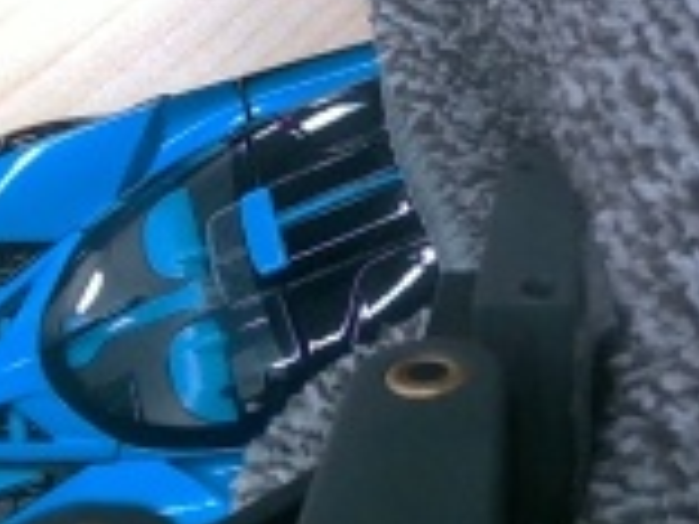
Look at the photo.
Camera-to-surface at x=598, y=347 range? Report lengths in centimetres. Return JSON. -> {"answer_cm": 7.7}
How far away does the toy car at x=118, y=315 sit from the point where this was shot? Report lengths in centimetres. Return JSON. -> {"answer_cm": 13.4}
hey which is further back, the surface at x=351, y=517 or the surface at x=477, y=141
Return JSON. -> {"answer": "surface at x=477, y=141"}
